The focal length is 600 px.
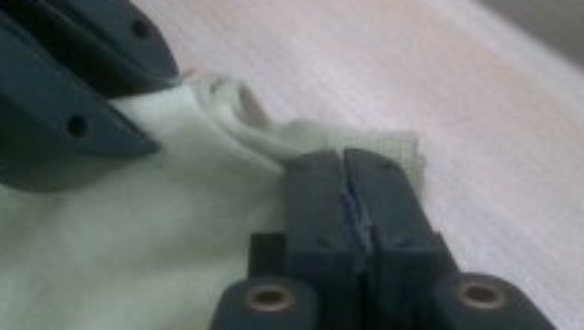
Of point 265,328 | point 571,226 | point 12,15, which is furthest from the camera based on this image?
point 571,226

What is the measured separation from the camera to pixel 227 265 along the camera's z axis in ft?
0.33

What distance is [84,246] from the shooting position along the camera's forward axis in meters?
0.10

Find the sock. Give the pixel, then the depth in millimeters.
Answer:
[45, 284], 101 millimeters

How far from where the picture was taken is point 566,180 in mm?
125

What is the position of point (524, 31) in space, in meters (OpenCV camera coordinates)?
(0.055, -0.032, 0.143)

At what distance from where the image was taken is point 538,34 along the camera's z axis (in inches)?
5.57

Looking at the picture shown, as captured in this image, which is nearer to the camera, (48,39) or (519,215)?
(48,39)

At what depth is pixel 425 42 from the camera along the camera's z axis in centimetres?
14.6

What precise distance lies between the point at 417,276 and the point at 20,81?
0.179ft

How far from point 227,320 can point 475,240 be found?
0.245 feet

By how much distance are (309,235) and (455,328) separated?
0.02 meters

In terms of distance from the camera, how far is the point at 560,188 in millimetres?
124

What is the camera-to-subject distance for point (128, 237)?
0.10 metres

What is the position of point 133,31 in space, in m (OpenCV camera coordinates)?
(-0.024, -0.020, 0.091)

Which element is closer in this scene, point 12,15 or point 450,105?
point 12,15

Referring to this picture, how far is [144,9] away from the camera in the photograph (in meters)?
0.17

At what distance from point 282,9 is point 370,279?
0.10 m
